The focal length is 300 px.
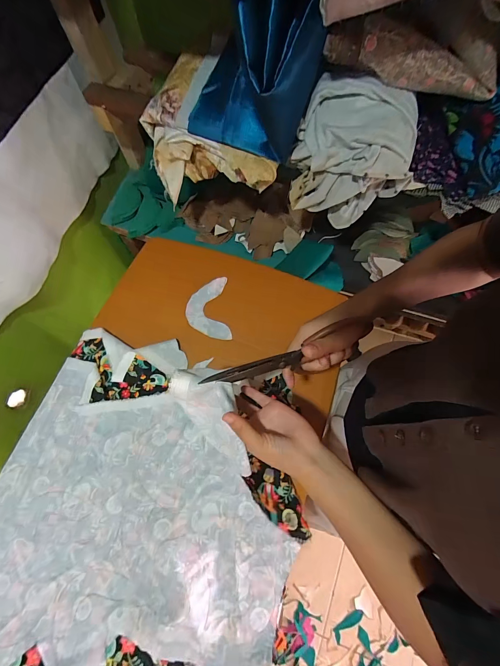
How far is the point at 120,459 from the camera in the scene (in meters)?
0.49

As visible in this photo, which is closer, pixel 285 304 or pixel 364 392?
pixel 364 392

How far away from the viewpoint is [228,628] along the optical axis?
422mm

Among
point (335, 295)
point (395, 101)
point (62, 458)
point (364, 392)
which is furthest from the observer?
point (335, 295)

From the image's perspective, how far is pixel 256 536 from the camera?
1.509 feet

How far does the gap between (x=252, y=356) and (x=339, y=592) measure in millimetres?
951

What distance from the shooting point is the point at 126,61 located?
0.67 meters

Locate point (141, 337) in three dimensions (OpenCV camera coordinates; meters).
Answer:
(-0.269, 0.011, 0.748)

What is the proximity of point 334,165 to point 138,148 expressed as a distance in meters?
0.57

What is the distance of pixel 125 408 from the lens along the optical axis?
535 mm

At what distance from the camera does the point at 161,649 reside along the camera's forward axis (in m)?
0.42

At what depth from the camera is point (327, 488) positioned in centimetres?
31.7

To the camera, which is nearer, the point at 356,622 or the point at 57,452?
the point at 57,452

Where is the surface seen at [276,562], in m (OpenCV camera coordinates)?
(0.039, 0.342, 0.450)

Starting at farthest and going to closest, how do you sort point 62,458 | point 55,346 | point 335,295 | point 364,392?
point 55,346 > point 335,295 > point 62,458 > point 364,392

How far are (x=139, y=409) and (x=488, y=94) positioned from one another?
0.72 m

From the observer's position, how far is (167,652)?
416mm

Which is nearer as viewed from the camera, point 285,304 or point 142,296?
point 285,304

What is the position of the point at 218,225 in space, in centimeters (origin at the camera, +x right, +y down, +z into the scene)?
(-8.0, -27.2, 75.8)

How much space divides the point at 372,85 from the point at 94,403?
67.1cm

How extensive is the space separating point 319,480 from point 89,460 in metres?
0.39

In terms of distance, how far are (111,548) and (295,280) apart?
1.836ft

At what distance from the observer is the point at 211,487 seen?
48.8 centimetres
